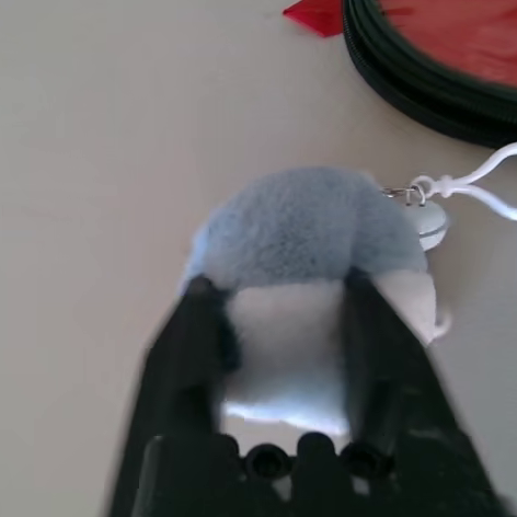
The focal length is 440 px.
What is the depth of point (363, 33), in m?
0.187
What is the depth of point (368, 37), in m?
0.184
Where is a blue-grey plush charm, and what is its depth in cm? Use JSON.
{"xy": [282, 244], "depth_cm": 11.3}
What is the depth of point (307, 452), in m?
0.060
